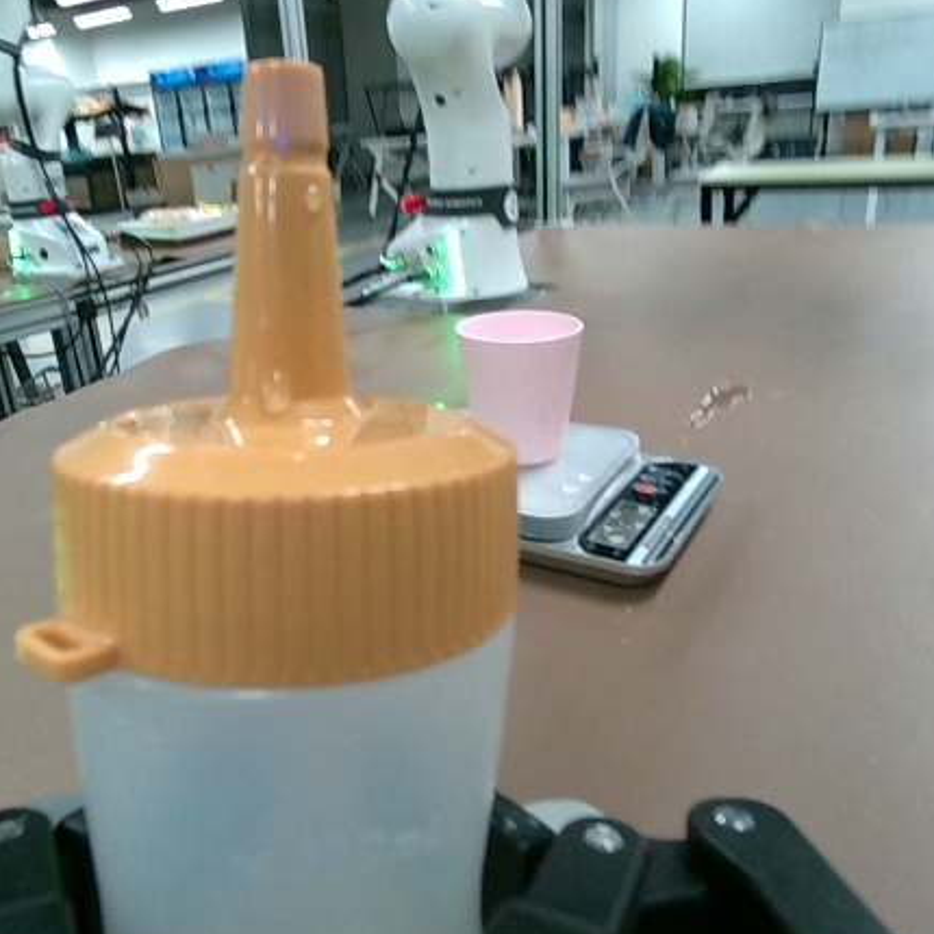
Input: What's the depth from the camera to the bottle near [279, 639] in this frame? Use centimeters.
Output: approx. 8.2 cm
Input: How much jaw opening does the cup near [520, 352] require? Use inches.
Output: approx. 2.6 in
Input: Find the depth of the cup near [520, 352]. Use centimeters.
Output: approx. 48.0 cm
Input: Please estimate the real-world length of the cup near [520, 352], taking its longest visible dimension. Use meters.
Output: approx. 0.097 m
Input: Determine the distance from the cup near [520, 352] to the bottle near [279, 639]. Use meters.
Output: approx. 0.414 m
